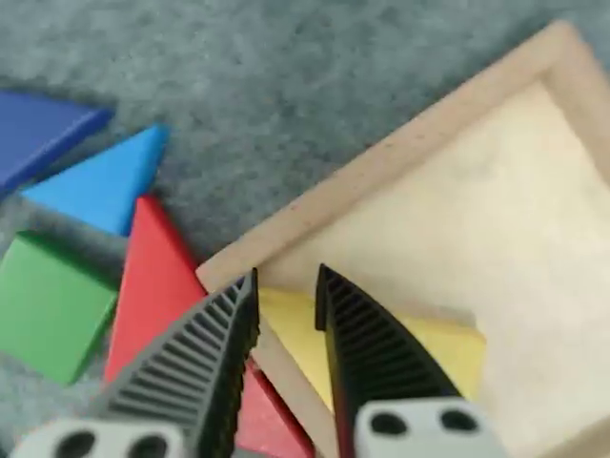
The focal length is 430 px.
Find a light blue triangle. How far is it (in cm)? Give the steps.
Position in the image: (106, 186)
Edges: (91, 156), (128, 232)
Apparent size = √((128 - 91)² + (232 - 156)²) = 85 px
True size ≈ 2.4 cm
Distance = focal length × true size / apparent size = 430 × 2.4 / 85 = 12.1 cm
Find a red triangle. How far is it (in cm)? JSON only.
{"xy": [153, 277], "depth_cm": 12.6}
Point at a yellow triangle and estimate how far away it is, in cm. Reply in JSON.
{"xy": [448, 348], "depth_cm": 12.3}
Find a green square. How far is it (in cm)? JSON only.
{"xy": [48, 305], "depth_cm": 12.8}
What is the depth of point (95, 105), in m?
0.131
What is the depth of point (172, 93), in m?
0.130
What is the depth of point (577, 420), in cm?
13.1
